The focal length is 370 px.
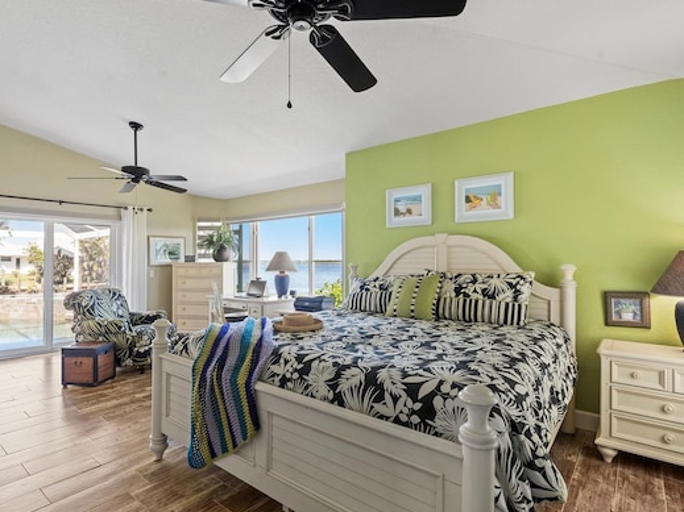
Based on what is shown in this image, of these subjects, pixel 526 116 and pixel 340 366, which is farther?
pixel 526 116

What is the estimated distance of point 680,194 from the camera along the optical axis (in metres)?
2.62

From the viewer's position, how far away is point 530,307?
3041mm

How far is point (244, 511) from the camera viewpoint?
73.9 inches

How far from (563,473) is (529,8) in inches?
106

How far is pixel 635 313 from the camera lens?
275cm

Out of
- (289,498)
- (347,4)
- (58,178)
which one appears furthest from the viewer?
(58,178)

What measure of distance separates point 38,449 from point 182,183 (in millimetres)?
4273

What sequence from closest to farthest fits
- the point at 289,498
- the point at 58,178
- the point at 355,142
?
the point at 289,498, the point at 355,142, the point at 58,178

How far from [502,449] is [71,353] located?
4.06 m

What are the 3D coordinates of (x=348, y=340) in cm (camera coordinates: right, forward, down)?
(3, 213, 49)

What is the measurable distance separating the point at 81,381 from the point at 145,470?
2.00 metres

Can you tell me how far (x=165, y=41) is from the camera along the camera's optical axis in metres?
2.67

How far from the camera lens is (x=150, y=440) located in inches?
93.7

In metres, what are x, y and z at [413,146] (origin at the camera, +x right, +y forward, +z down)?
(0.73, 3.86, -1.13)

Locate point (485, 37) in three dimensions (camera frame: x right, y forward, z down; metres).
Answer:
(0.88, 2.34, -1.36)

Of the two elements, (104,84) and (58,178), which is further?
(58,178)

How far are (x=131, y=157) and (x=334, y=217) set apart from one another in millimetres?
2955

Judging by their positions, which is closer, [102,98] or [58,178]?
[102,98]

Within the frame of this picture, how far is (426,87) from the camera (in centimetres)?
294

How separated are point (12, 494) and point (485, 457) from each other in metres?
2.49

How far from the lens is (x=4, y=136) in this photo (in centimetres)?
451

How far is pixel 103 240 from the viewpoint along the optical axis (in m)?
5.54
